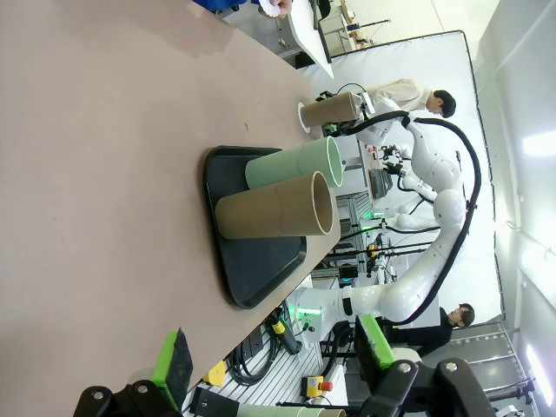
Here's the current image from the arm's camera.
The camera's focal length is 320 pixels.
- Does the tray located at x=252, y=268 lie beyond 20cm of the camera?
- Yes.
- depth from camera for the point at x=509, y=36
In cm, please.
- Estimated at 229.6cm.
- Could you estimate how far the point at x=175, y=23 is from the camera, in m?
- That's 0.415m.
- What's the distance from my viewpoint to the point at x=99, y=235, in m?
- Close to 0.279m.
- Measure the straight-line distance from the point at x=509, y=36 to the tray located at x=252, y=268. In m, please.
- Just about 3.721m.
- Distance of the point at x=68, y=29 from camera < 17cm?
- No.
